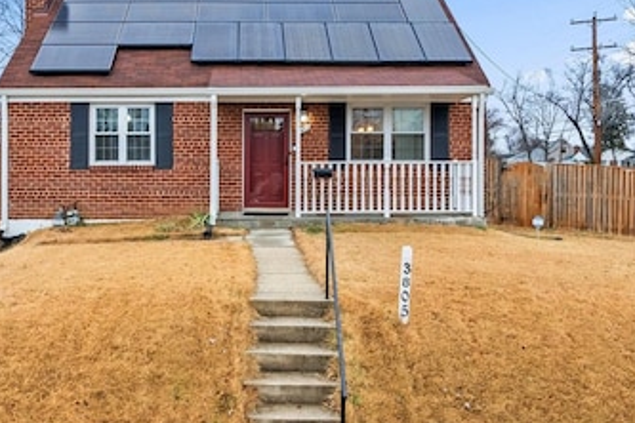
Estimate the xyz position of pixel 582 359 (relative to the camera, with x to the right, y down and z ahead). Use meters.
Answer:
(2.22, 1.23, 5.48)

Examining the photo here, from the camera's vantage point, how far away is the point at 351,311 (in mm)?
5691

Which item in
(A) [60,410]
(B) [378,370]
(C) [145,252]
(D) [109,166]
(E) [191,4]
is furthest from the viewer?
(E) [191,4]

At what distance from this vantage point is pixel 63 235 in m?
9.56

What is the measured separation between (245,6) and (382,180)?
5437mm

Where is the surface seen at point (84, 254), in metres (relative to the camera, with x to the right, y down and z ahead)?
(-3.37, 0.62, 7.85)

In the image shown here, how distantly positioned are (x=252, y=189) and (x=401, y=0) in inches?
249

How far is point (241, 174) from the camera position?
447 inches

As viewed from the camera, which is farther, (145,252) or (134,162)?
(134,162)

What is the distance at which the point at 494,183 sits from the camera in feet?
43.7

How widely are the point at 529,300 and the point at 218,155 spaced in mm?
6602

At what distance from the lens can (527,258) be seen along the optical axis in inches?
341

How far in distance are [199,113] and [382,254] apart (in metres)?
4.92

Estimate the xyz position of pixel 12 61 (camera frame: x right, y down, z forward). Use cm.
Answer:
(-624, -304, 1050)

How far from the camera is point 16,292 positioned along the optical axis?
5.85 m

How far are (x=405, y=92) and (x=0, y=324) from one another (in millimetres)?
8084

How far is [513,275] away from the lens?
7295 mm

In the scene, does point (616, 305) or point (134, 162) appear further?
point (134, 162)

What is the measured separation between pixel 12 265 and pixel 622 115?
5724 centimetres

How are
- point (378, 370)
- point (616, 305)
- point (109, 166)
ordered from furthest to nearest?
point (109, 166) > point (616, 305) > point (378, 370)

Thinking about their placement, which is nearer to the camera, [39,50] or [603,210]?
[39,50]

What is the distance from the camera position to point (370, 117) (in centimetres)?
1184

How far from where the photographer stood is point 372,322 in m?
5.55
